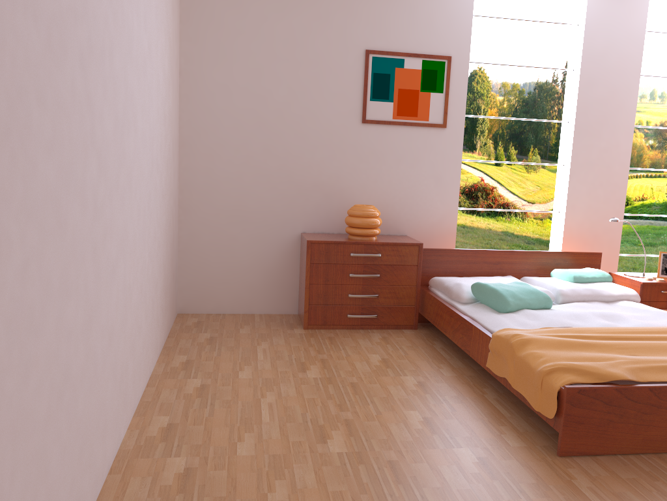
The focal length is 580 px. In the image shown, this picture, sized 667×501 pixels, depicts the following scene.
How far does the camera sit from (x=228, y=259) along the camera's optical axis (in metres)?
4.23

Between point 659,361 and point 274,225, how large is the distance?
2.61 metres

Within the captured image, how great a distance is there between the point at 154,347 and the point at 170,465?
1090 millimetres

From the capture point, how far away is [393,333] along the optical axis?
3.99m

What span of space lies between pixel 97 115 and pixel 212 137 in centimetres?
232

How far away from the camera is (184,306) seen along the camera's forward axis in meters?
4.24

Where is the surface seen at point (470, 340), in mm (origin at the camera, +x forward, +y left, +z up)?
(3264, -775, -510)

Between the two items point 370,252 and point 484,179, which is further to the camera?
point 484,179

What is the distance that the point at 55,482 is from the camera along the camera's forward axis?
1465mm

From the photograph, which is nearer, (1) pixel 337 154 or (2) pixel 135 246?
(2) pixel 135 246

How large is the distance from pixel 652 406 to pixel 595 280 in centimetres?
179

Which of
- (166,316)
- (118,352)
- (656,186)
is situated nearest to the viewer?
(118,352)

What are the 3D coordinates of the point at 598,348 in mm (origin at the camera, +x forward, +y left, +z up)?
(2734, -1253, -461)

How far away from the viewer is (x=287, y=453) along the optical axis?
2.27 m

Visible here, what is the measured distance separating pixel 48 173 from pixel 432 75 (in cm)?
340

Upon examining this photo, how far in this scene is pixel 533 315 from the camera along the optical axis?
11.0 ft

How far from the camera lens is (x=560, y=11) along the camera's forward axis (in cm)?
636

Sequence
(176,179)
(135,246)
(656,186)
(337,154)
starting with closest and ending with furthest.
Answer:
(135,246), (176,179), (337,154), (656,186)

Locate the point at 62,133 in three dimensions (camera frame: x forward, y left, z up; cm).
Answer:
(146, 69, 30)

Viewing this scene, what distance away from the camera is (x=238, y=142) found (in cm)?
412

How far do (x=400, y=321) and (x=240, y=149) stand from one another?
5.49 ft

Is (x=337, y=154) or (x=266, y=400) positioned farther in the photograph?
(x=337, y=154)

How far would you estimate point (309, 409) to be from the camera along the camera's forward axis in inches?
106
